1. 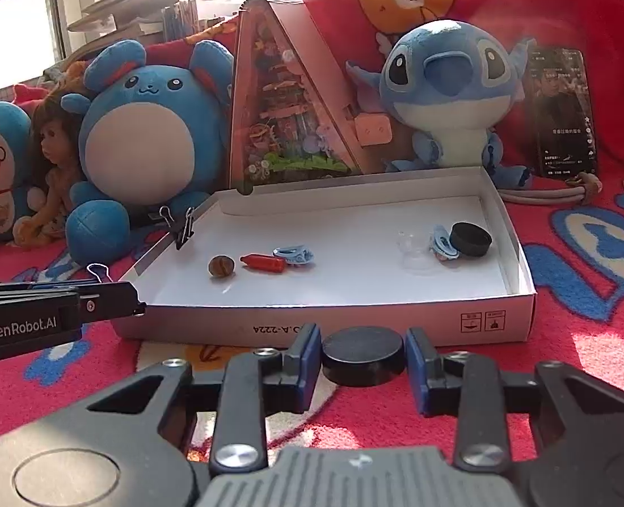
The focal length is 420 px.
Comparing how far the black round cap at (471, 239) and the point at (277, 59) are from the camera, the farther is the point at (277, 59).
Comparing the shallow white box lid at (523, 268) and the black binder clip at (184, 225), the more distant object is the black binder clip.
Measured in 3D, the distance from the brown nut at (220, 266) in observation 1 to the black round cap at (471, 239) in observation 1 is 20.7 cm.
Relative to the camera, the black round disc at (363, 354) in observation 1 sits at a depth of 12.9 cm.
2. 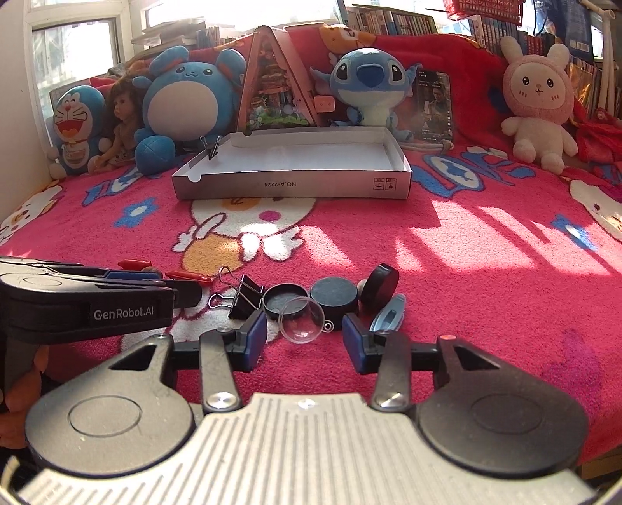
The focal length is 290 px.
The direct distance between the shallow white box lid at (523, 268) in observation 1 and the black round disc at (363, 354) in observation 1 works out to 16.2 cm.
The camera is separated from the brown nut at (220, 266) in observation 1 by 35.5 cm.
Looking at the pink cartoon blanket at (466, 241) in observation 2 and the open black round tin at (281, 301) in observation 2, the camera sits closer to the open black round tin.
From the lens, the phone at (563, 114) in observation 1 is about 41.4 cm away.
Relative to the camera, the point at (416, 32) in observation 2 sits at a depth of 50.2 cm.
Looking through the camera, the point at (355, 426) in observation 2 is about 4.8 cm away.
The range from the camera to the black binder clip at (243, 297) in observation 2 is 19.9 cm.
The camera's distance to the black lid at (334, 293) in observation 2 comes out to 19.6 cm.
